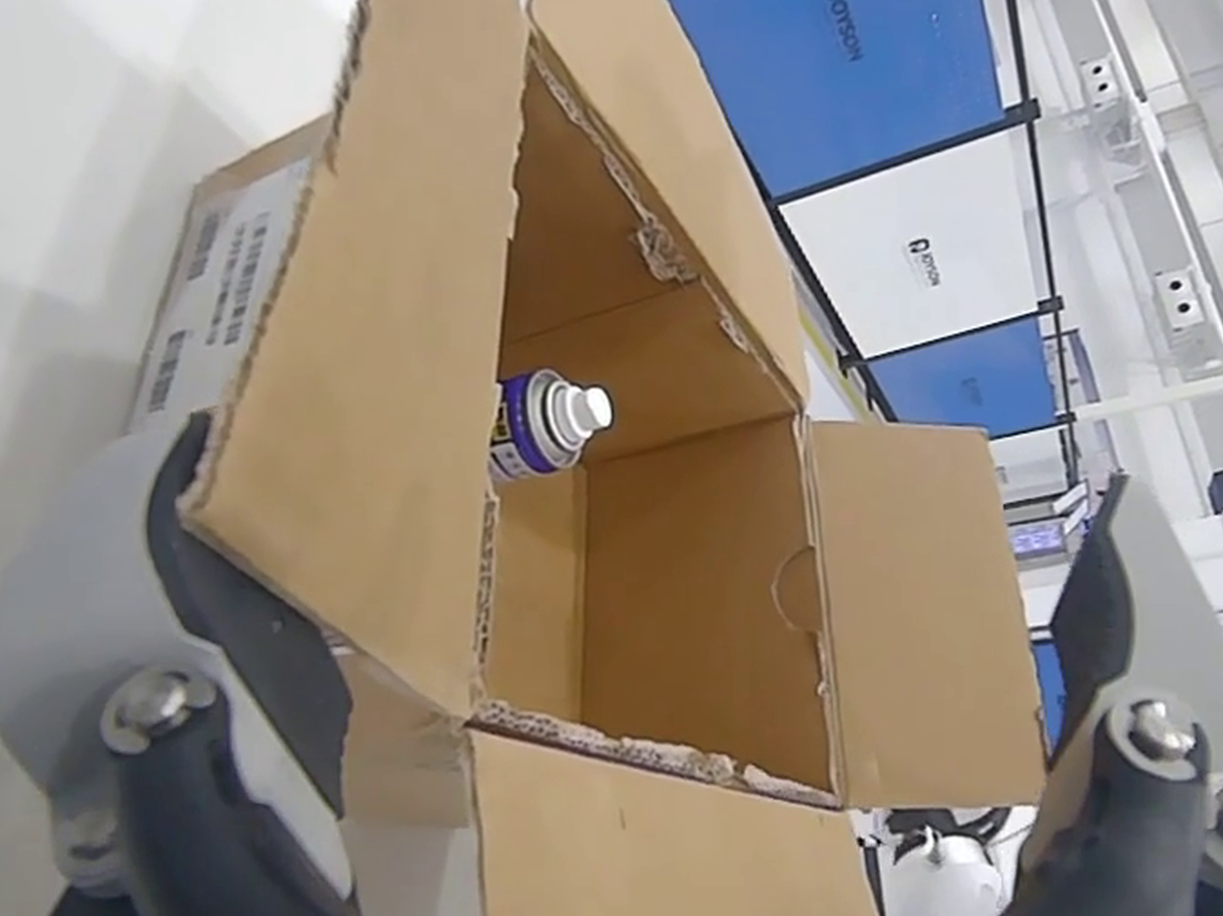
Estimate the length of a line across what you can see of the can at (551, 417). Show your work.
Actual size ≈ 5.0 cm
Opposite edges: (551, 369), (551, 474)
Size in the image = 474 - 369 = 105 px
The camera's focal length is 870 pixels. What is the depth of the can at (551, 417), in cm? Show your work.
Distance = focal length × actual size / size in the image = 870 × 5.0 / 105 = 41.4 cm
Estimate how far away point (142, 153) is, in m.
0.332
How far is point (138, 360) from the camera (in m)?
0.315
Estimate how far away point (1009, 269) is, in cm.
384.0
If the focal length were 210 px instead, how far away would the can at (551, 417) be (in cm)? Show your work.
Distance = focal length × actual size / size in the image = 210 × 5.0 / 105 = 10.0 cm
